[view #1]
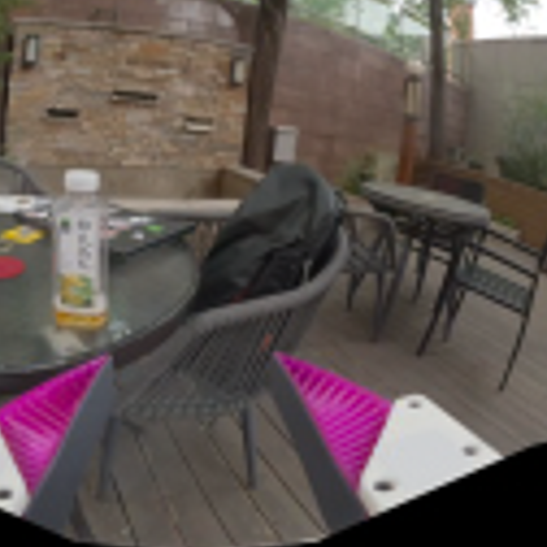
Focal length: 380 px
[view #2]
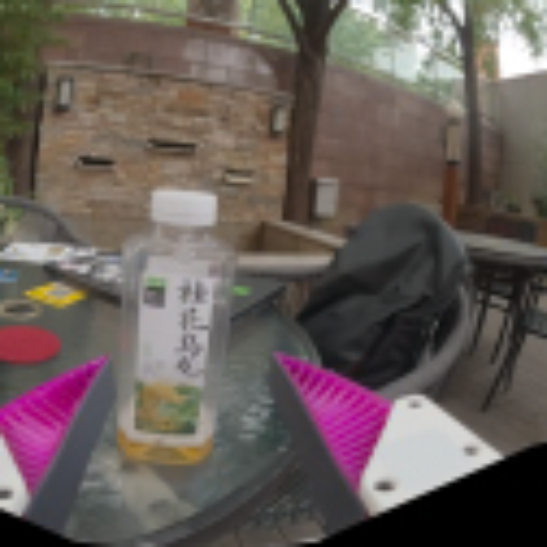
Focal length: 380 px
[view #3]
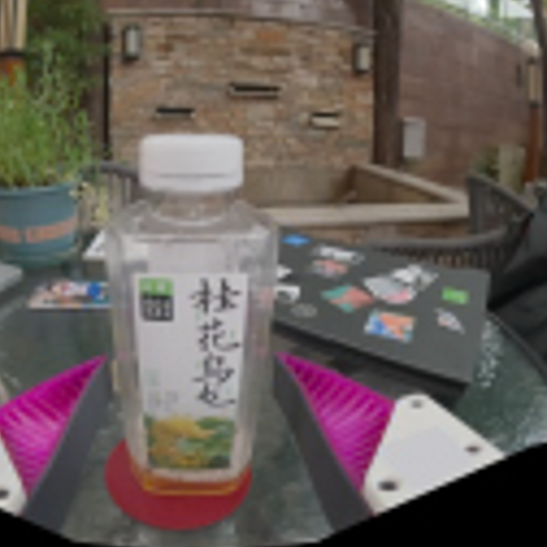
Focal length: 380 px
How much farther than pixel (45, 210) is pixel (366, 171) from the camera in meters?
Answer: 3.03 m.
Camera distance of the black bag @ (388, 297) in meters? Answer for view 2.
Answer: 0.64 m.
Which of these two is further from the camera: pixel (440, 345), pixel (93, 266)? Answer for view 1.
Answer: Pixel (440, 345).
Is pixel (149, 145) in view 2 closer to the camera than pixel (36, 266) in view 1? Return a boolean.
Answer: False
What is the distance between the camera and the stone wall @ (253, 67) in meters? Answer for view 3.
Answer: 2.93 m.
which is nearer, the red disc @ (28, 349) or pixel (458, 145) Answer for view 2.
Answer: The red disc @ (28, 349).
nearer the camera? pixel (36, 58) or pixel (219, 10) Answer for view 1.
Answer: Pixel (36, 58).
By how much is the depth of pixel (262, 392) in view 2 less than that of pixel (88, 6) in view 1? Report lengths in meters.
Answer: 2.26 m.
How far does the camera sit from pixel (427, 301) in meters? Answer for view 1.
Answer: 2.53 m.
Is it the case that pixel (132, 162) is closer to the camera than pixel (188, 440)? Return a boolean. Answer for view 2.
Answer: False
